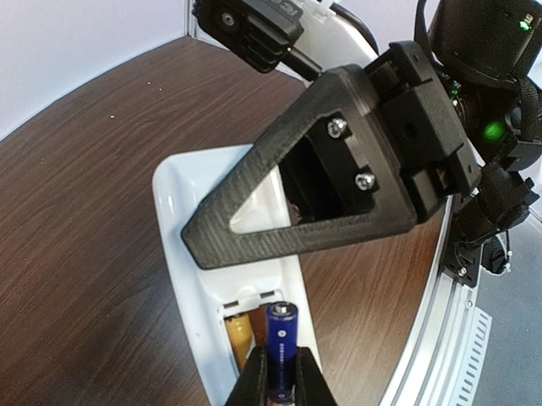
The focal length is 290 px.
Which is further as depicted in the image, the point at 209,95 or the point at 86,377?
the point at 209,95

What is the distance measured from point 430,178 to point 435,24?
10.0 centimetres

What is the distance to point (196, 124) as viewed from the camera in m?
0.420

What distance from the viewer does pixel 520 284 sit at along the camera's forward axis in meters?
0.353

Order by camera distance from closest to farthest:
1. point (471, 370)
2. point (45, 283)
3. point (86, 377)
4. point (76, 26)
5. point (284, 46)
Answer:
point (284, 46), point (86, 377), point (45, 283), point (471, 370), point (76, 26)

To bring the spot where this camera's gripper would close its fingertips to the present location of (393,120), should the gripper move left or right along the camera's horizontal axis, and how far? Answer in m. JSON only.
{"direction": "right", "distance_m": 0.041}

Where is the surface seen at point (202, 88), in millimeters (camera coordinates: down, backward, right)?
(-228, -483, -139)

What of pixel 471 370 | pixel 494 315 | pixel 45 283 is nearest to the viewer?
pixel 45 283

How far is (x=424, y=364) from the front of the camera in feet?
0.884

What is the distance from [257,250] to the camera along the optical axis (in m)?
0.089

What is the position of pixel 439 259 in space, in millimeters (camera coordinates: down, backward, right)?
(68, -357, 228)

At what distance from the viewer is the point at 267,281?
3.82 inches

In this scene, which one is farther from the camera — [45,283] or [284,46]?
[45,283]

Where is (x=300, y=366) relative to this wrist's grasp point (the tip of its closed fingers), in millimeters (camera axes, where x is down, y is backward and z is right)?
(-6, 16, 5)

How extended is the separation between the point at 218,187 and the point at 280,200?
0.95 inches

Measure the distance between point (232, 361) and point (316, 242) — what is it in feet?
0.168

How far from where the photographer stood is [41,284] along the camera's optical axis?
0.242m

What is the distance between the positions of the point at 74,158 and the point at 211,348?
15.72 inches

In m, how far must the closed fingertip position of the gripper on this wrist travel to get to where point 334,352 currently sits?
0.207

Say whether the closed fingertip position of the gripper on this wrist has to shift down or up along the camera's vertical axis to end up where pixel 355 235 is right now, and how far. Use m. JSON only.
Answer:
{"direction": "up", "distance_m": 0.045}

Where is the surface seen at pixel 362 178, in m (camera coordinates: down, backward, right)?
(-0.012, -0.095, 0.029)

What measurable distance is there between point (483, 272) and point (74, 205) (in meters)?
0.590

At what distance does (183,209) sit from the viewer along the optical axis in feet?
0.302

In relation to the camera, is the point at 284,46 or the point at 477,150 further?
the point at 477,150

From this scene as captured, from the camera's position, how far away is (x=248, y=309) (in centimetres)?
9.4

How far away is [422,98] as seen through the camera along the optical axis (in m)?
0.084

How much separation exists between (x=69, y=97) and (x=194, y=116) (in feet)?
0.912
